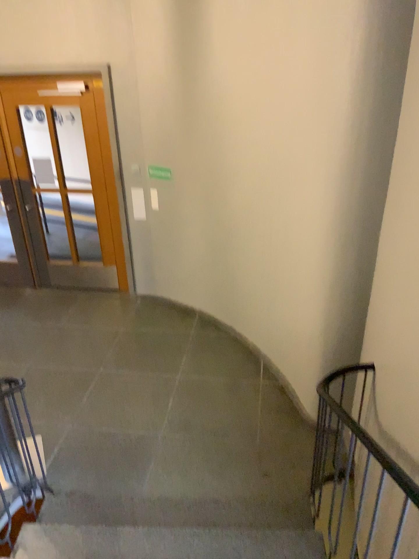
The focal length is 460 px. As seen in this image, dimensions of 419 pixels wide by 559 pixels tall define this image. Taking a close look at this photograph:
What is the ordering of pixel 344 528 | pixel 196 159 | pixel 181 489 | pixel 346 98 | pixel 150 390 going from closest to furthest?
pixel 344 528
pixel 346 98
pixel 181 489
pixel 150 390
pixel 196 159

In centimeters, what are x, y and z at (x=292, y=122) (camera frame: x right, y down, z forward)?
(56, -100, 307)

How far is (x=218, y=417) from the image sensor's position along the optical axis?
368cm

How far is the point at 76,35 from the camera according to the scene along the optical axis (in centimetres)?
423

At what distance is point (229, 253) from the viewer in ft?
14.2

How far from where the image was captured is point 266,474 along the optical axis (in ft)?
10.4

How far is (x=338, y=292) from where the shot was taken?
9.82 ft

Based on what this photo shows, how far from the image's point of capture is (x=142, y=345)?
4.57 meters

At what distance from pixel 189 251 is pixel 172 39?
1.94 m

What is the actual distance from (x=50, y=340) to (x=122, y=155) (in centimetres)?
200

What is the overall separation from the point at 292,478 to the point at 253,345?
1470 millimetres

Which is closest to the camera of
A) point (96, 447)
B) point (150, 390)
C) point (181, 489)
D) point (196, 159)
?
point (181, 489)

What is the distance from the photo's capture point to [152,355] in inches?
173

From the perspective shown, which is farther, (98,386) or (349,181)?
(98,386)

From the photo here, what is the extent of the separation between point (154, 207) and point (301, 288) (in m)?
2.05

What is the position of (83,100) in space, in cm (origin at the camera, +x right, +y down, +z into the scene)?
(-125, -172, 462)

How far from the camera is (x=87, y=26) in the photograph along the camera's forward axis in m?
4.18

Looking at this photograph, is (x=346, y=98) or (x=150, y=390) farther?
(x=150, y=390)

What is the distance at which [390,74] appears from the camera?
2.38m

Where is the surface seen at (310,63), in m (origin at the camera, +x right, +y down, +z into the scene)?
(0.60, -1.25, 2.77)

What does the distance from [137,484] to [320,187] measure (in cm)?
229

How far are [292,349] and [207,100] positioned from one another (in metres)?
2.18

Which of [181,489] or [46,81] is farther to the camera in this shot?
[46,81]
